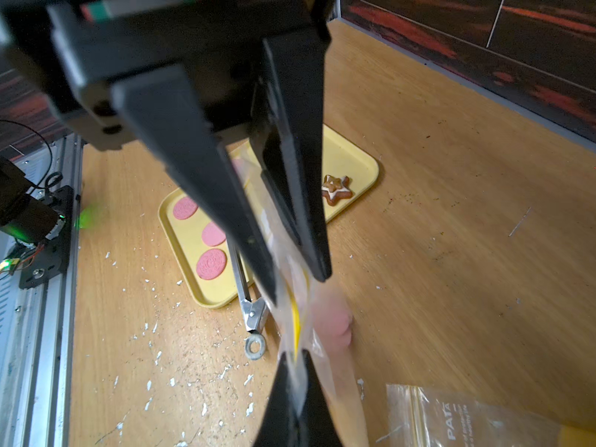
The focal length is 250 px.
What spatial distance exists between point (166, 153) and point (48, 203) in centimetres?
58.9

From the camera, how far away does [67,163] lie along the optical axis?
21.43 inches

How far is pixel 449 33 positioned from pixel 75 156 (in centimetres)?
79.8

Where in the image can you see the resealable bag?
(301, 321)

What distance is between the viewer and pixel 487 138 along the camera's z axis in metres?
0.368

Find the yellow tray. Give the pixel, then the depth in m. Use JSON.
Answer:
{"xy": [361, 167], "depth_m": 0.383}

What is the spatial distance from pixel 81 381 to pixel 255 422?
22.8 centimetres

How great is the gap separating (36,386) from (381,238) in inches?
18.20

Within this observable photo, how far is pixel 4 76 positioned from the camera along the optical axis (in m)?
0.500

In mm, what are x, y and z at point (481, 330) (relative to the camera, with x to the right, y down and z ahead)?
(177, 97, 250)

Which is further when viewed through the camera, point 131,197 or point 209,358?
point 131,197

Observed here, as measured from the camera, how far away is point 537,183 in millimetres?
318

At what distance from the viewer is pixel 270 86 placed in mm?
86

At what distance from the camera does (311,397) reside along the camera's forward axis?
0.072 m

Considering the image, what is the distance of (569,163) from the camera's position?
32.4 cm

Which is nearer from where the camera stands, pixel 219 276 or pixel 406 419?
pixel 406 419

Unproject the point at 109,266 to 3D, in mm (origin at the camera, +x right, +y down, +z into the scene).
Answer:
(-293, 62, 379)

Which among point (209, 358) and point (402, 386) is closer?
point (402, 386)

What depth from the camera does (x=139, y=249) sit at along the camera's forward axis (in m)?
0.384
